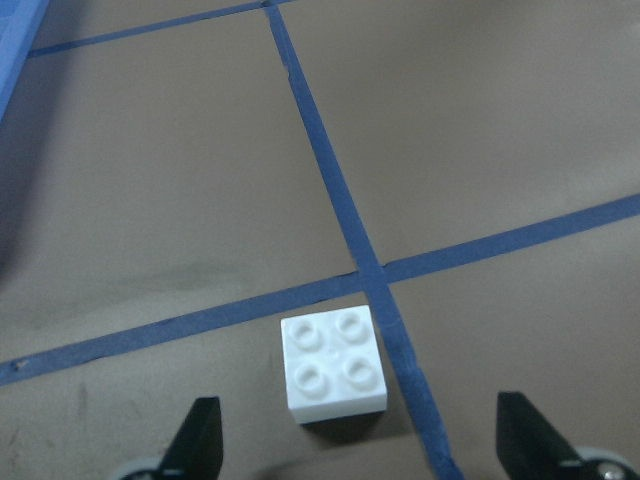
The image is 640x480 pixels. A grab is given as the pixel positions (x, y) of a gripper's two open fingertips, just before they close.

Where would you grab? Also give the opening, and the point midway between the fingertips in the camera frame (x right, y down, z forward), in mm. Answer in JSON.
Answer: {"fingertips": [[259, 382], [409, 358]], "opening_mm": 54, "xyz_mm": [4, 47, 166]}

